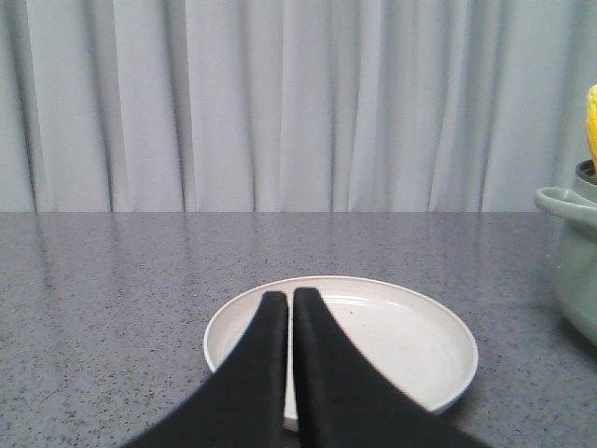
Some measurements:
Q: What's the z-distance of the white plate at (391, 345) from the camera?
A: about 0.361 m
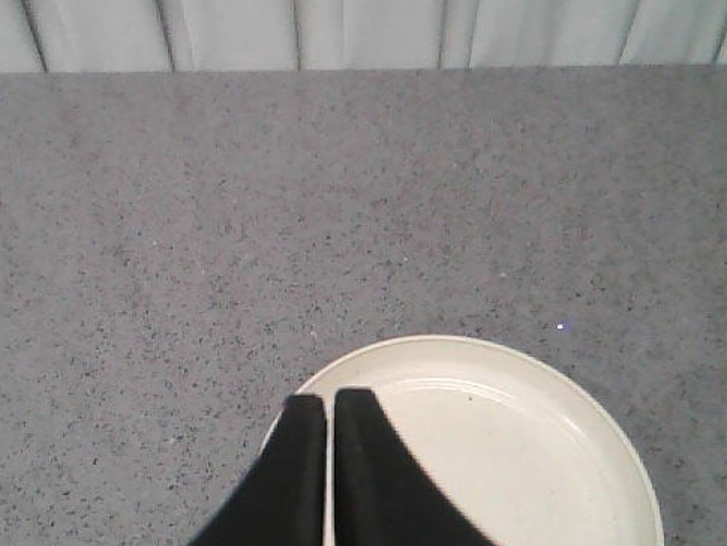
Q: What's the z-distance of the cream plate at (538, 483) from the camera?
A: about 0.391 m
